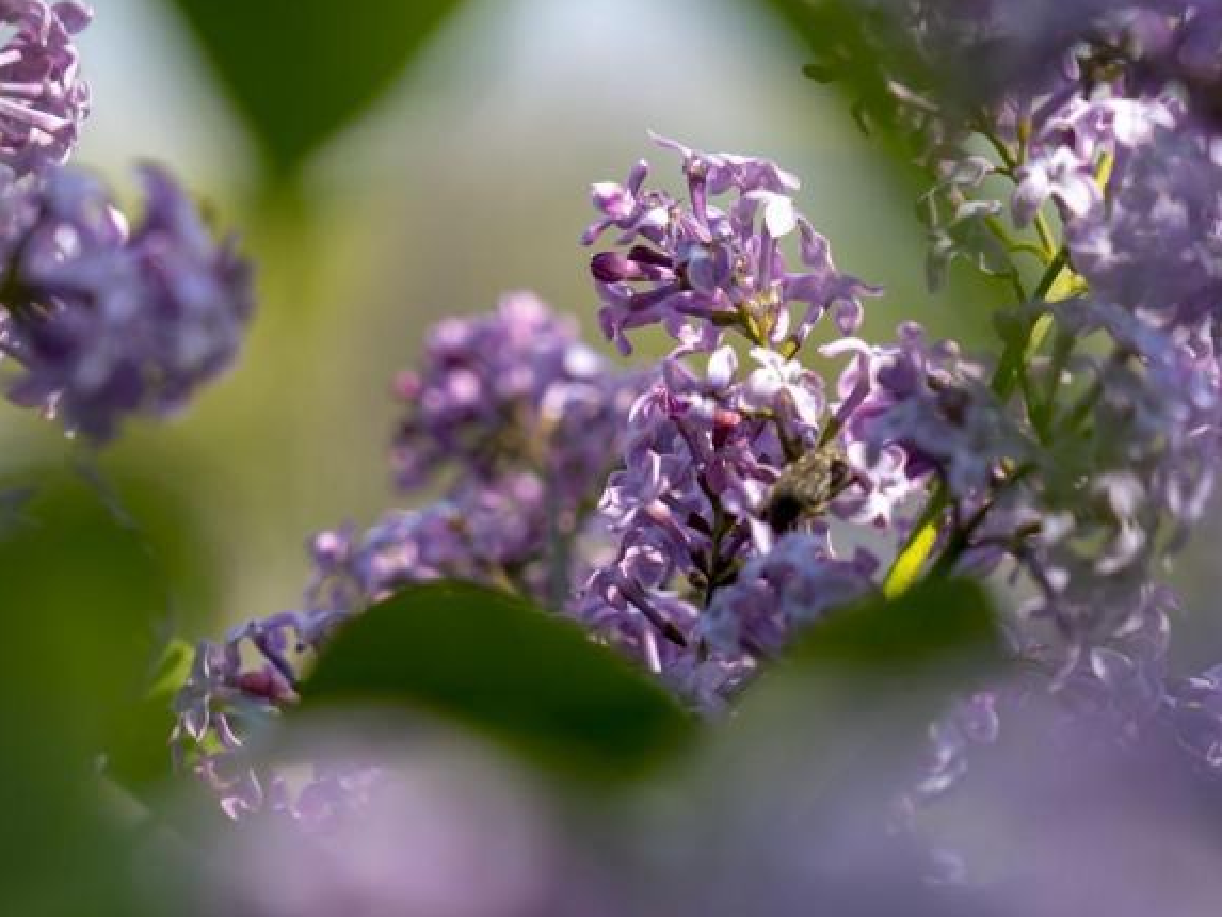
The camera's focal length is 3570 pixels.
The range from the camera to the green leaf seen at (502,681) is 0.431 m.
